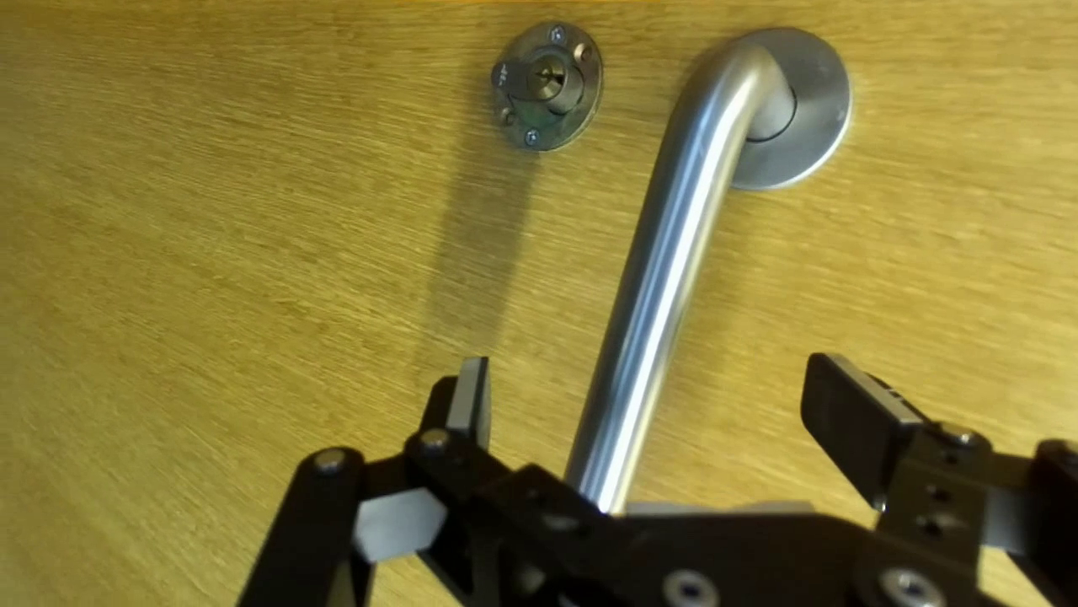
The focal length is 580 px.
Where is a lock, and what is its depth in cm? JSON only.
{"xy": [548, 68], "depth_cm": 20.2}
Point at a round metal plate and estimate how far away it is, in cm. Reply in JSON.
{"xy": [780, 161], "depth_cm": 17.9}
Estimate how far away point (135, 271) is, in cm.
39.8
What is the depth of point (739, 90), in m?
0.139
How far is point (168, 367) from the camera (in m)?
0.378
